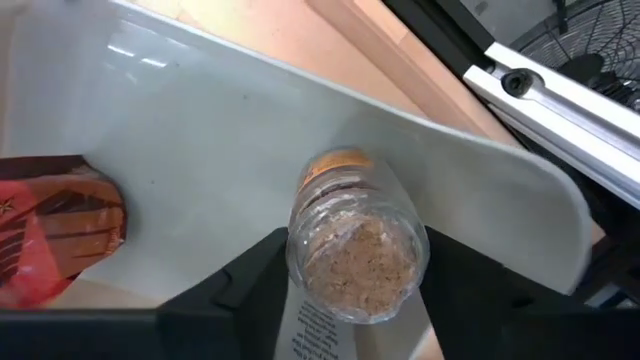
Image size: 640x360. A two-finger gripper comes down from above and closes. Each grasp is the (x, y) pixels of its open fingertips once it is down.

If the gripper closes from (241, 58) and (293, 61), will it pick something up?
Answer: No

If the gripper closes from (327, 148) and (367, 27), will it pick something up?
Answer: No

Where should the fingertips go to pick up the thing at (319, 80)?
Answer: [[305, 110], [328, 47]]

